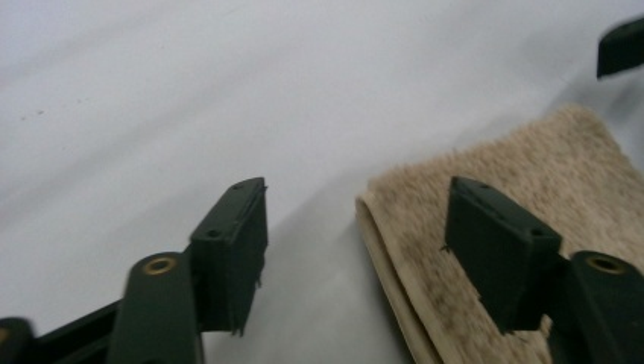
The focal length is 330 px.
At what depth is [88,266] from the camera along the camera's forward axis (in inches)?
4.74

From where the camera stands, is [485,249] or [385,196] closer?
[485,249]

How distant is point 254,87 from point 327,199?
0.227ft

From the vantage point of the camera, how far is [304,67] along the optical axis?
0.175m

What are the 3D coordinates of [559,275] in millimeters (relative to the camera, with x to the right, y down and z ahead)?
(48, 19, 66)

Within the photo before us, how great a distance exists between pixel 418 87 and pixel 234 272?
0.148 meters

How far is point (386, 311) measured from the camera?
0.417 ft

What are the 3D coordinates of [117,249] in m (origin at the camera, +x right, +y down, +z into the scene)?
(-0.078, 0.026, 0.124)

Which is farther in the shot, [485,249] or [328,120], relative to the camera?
[328,120]

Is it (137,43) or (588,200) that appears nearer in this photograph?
(588,200)

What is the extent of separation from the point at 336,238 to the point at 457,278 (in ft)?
0.160

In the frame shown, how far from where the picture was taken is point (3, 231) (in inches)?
4.80

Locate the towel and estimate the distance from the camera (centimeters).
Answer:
[532,175], 13.5 centimeters

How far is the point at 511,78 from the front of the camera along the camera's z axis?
0.193 m

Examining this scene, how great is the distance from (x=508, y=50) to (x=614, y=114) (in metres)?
0.071

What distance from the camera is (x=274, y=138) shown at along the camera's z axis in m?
0.154

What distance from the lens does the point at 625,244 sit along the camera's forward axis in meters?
0.128

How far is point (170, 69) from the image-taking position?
16.3cm
